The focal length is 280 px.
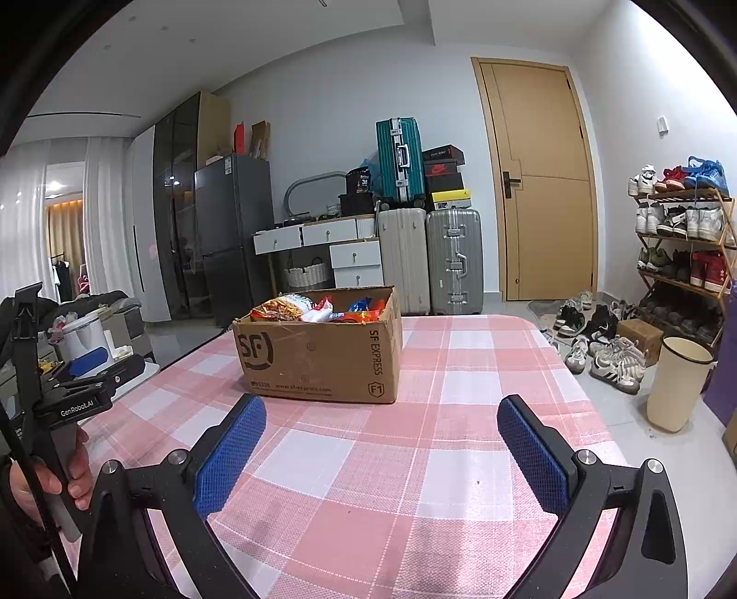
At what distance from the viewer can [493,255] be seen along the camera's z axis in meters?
2.37

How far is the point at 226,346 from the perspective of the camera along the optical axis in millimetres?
594

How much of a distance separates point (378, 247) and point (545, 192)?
1.63 meters

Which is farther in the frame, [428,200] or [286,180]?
[286,180]

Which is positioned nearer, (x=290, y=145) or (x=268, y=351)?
(x=268, y=351)

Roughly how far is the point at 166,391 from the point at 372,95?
2822 mm

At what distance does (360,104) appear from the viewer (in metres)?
2.12

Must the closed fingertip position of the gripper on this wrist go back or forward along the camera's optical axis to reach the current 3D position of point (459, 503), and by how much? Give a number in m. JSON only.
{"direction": "forward", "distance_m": 0.066}

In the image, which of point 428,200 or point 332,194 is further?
point 332,194

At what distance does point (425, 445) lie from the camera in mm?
273

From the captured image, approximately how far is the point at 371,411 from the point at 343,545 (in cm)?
18.6

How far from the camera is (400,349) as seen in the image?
481 mm

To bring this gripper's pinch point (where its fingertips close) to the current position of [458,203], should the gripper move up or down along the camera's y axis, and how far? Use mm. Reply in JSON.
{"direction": "up", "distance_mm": 900}

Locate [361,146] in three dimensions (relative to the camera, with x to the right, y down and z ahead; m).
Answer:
(-0.176, -1.592, 2.265)

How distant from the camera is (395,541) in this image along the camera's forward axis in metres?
0.17

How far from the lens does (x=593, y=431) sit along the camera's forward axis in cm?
22.7

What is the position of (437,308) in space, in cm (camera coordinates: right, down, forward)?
(43.1, -7.7, 210.0)

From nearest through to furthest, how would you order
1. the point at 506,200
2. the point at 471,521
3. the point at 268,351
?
1. the point at 471,521
2. the point at 268,351
3. the point at 506,200

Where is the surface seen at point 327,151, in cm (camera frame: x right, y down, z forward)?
(-51.0, -160.4, 234.1)

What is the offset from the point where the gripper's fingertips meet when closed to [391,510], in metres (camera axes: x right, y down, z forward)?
(0.008, 0.124, 0.069)

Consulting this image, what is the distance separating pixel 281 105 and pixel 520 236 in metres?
2.79

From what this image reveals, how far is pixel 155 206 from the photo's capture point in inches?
97.45

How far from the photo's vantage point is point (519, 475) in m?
0.21

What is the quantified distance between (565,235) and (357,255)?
192.0 centimetres

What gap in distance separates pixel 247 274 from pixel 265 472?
96.08 inches

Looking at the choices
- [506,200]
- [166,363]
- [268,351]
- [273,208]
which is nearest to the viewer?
[268,351]

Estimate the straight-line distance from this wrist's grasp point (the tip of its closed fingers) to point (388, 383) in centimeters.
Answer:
21.9
